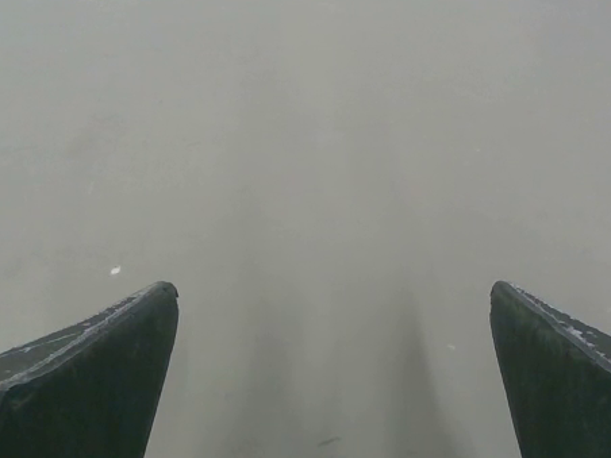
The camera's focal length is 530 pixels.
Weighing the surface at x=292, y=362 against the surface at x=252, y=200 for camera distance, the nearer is the surface at x=292, y=362.
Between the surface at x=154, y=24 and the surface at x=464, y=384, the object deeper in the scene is the surface at x=154, y=24.
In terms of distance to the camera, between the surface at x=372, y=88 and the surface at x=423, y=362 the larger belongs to the surface at x=372, y=88.
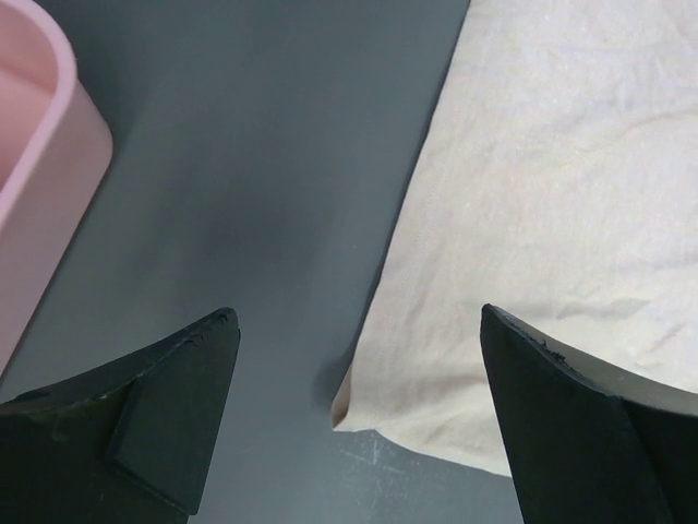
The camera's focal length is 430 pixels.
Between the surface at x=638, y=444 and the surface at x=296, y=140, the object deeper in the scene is the surface at x=296, y=140.
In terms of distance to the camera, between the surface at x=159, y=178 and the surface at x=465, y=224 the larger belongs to the surface at x=465, y=224.
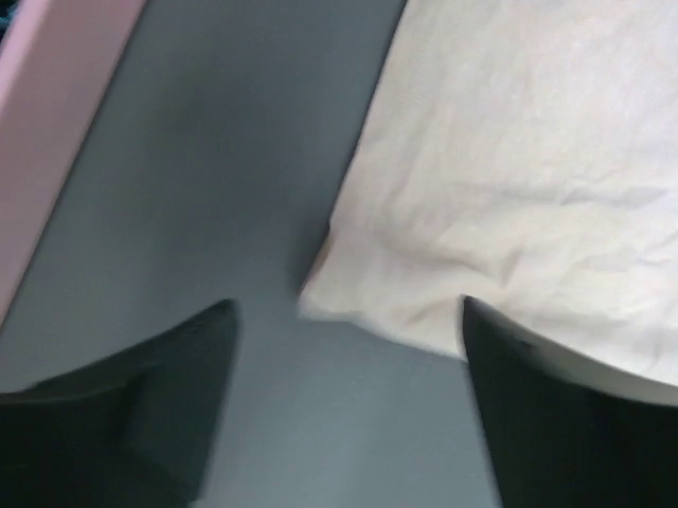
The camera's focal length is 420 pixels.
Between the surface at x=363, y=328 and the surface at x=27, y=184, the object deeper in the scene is the surface at x=363, y=328.
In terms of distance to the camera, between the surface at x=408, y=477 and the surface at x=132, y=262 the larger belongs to the surface at x=408, y=477.
